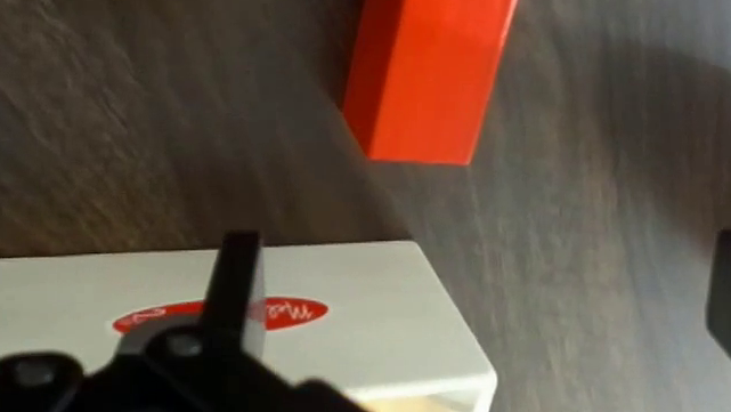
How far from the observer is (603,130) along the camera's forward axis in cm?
26.6

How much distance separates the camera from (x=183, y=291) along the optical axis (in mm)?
230

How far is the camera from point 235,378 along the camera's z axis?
107 millimetres

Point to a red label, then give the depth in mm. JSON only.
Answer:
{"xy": [294, 310], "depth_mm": 230}

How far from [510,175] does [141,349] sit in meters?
0.171

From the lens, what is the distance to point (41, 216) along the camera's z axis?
0.744 ft

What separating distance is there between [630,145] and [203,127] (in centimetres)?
13.8

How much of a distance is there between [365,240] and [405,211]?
1.5 cm

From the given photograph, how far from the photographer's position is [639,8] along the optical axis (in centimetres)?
24.5

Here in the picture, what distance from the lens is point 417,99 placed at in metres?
0.204

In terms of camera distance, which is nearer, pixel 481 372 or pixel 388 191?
pixel 481 372

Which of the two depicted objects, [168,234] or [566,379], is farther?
[566,379]

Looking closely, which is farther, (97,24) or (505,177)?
(505,177)

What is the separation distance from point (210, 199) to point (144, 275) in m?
0.028

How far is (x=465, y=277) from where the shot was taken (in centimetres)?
28.4

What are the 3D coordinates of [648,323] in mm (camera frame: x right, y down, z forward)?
(107, 44, 324)

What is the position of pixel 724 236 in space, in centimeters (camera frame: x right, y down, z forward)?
(6.7, 0.6, 15.9)

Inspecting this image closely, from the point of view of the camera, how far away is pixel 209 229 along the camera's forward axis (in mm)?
245
